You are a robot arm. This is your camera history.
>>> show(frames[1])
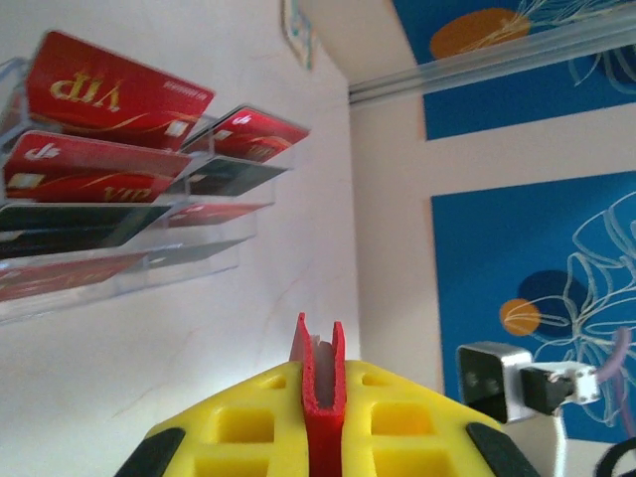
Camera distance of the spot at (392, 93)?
79.1 centimeters
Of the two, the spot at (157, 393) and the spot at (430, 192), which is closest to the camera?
the spot at (157, 393)
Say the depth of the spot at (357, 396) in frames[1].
7.3 centimeters
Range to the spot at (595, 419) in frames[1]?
58.4 centimeters
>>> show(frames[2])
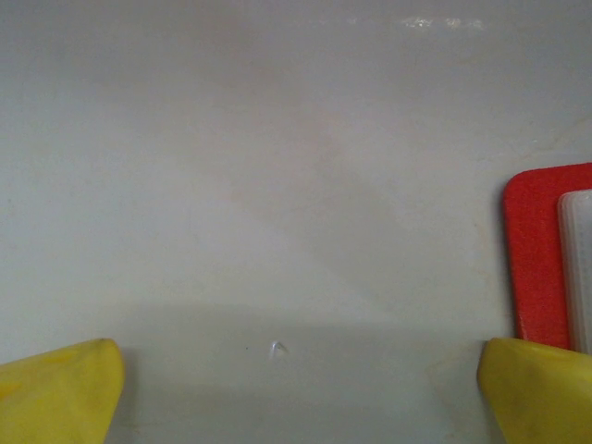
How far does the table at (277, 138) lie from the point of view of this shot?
9.6 centimeters
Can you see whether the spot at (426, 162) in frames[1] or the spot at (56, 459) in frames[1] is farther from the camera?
the spot at (426, 162) in frames[1]
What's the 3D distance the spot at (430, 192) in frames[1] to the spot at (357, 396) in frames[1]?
71.6 centimeters
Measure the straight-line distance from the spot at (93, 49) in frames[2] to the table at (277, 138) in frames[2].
5.9 centimeters
